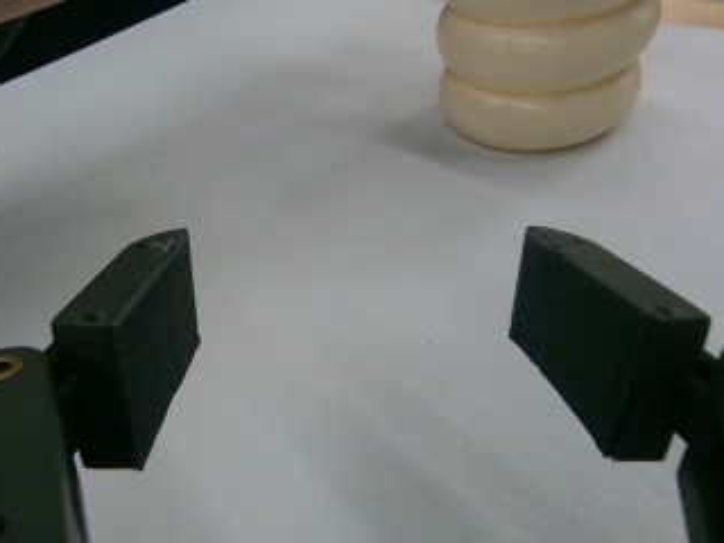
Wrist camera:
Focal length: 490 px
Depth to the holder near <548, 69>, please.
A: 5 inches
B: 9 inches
B
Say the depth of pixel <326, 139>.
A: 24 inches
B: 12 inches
B
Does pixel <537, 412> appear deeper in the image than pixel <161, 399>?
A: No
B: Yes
B
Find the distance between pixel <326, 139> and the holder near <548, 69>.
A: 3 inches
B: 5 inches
B
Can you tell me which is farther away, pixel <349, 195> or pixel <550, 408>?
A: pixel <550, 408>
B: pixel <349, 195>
B
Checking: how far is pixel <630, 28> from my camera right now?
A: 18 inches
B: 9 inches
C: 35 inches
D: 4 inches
B
